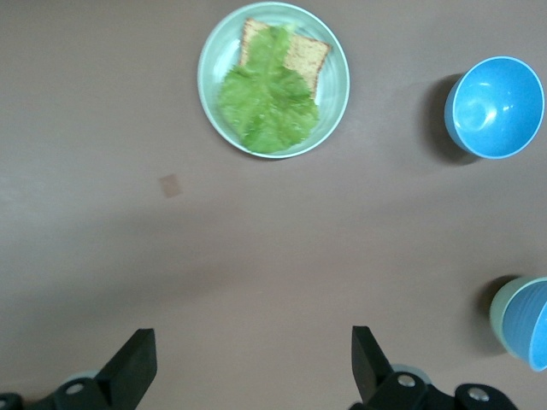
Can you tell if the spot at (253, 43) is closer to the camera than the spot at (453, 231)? Yes
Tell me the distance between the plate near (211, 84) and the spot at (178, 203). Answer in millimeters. About 168 millimeters
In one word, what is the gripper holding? Nothing
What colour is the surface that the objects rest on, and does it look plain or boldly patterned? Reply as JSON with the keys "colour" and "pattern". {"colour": "greyish beige", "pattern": "plain"}
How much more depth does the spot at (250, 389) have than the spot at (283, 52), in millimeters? About 91 millimeters
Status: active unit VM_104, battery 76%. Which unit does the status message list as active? The active unit is VM_104.
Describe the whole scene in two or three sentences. A pale green plate with a slice of bread and a leafy piece of lettuce sits near the top of a plain greyish surface. A blue bowl is at the upper right, and a pale green cup-like item with a blue one nested in it is at the right edge. Two black gripper fingers reach in from the bottom.
